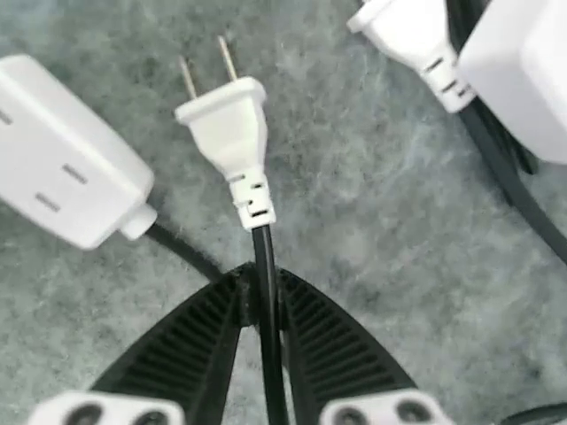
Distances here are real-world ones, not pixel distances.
Point (193, 306) is how far from point (399, 14)?
0.094 m.
Let me know the depth of point (453, 257).
0.140 m.
Given point (193, 306) and point (501, 274), return the one farther from the camera.
Point (501, 274).
What distance is point (360, 229) from the camera at?
0.135 m.
Guess how far point (399, 14) is from the lens.
0.103 m.
Which one is more distant from the lens: point (167, 279) or point (229, 17)?
Point (167, 279).
I need the actual distance from point (360, 229) to point (501, 274), not the on-screen one.
0.055 m.
